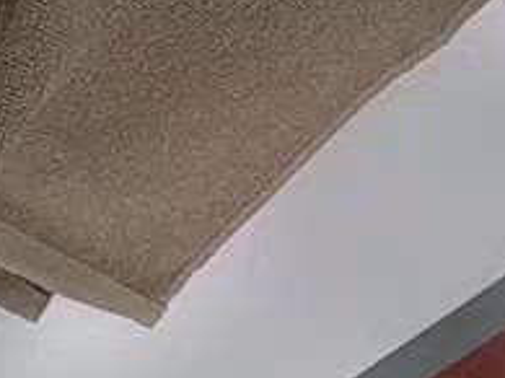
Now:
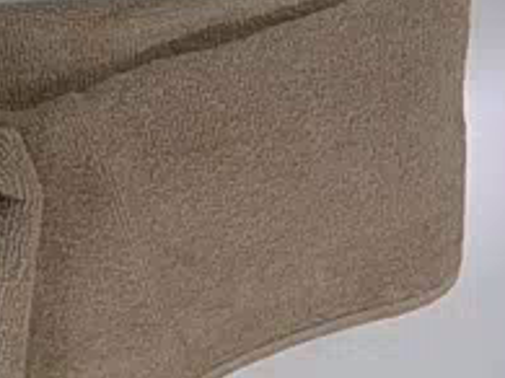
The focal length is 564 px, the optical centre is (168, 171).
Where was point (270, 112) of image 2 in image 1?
out of view
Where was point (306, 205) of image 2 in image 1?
out of view
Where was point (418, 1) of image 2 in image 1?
out of view
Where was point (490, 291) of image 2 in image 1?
out of view
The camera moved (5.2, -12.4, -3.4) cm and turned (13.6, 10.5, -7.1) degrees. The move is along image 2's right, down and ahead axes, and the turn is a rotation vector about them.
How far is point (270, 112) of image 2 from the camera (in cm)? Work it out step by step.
Same point in image 1: out of view, so can't triangulate
Depth by eye ≈ 26.1 cm
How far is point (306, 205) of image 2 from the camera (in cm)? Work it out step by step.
Same point in image 1: out of view, so can't triangulate
Depth by eye ≈ 28.4 cm
